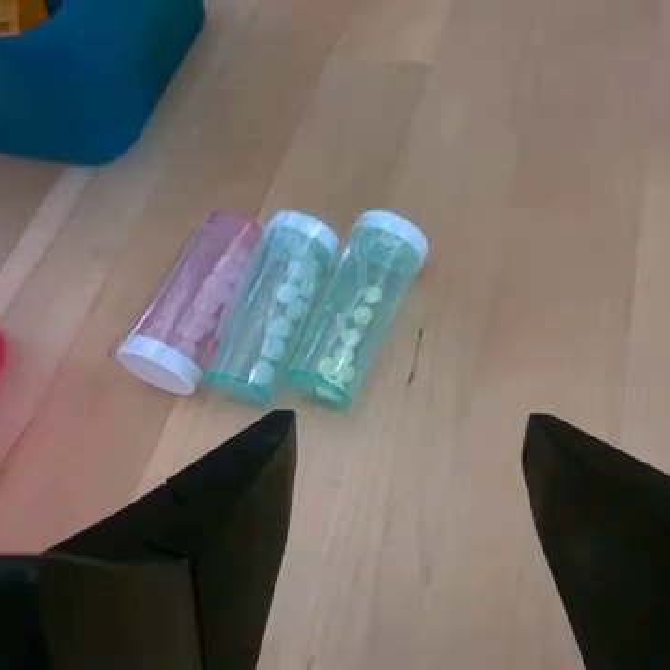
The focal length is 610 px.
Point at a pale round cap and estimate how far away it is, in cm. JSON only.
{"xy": [151, 360], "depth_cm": 18.8}
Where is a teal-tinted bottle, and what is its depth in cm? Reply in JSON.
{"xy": [382, 259], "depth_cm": 20.0}
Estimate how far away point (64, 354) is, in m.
0.22
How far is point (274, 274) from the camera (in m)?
0.20
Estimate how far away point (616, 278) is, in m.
0.21
